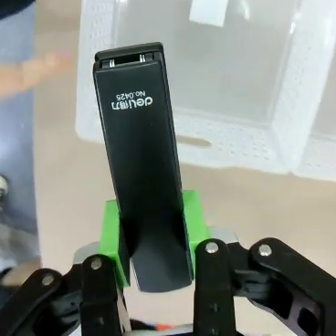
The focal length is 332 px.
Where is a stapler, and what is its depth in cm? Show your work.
Location: (146, 171)
Opposite edges: (110, 174), (178, 164)
Apparent size = √((178 - 110)² + (174 - 164)²) = 69 px
True size ≈ 2.7 cm
Distance = focal length × true size / apparent size = 332 × 2.7 / 69 = 13.0 cm
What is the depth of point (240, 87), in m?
0.35
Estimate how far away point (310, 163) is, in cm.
31.1
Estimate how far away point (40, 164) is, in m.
0.44
